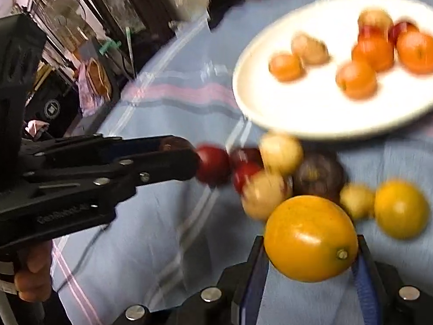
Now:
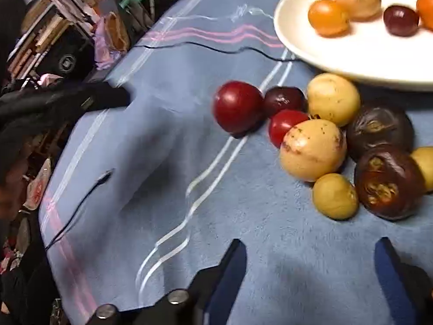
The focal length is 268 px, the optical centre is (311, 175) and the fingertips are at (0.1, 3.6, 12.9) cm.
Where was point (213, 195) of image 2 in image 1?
[198, 237]
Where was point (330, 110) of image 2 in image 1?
[278, 165]
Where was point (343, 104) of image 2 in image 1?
[288, 159]
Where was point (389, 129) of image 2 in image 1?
[322, 176]
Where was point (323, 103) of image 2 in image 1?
[272, 160]
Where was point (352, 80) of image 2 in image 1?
[295, 137]
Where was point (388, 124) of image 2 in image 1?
[321, 172]
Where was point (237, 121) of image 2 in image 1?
[209, 176]
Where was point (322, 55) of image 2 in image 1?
[272, 116]
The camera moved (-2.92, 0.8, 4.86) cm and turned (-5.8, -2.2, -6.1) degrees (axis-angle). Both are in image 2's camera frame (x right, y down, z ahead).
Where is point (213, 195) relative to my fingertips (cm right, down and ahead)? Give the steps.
Match in image 1: (198, 237)
Lens distortion: too large to triangulate
Depth by eye ≈ 19.4 cm
Right of the camera ≈ -7.5 cm
Down from the camera ≈ 1.5 cm
From the fingertips = (right, down, depth) - fingertips = (-7.5, 1.5, 19.4) - (0.1, 3.6, 12.9) = (-7.6, -2.1, 6.5) cm
Would closing now pinch that exact spot? no
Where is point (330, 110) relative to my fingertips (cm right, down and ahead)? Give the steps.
Match in image 1: (278, 165)
Lens distortion: small
With the camera's turn undone = (278, 165) rotated by (5.8, 2.2, 6.1) degrees = (291, 135)
Disparity in x = 291 - 330 = -39 px
Pixels from centre = 291 - 311 = -20 px
Depth = (focal length * move right - pixels from centre * move ahead) / disparity = (268 * (-2.92) - (-20) * 4.86) / (-39) = (-782.56 - (-97.2)) / (-39) = -685.36 / (-39) = 17.6 cm
Right of the camera = (x - centre x) * depth / focal length = (330 - 311) * 17.6 / 268 = 1.2 cm
Down from the camera = (y - centre y) * depth / focal length = (110 - 175) * 17.6 / 268 = -4.3 cm
From the fingertips = (right, down, depth) - fingertips = (1.2, -4.3, 17.6) - (0.1, 3.6, 12.9) = (1.1, -7.9, 4.7) cm
Would closing now pinch that exact spot? no
